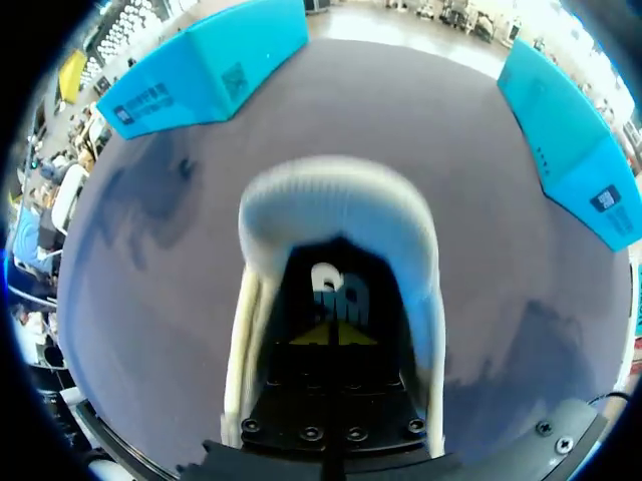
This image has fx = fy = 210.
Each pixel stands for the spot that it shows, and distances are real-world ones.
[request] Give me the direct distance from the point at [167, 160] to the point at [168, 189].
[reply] 59mm
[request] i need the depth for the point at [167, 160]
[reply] 198mm
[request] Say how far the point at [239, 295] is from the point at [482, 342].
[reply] 197mm
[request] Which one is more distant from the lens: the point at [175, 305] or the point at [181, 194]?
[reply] the point at [181, 194]
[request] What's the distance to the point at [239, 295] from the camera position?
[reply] 147mm
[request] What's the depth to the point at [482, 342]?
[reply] 127mm
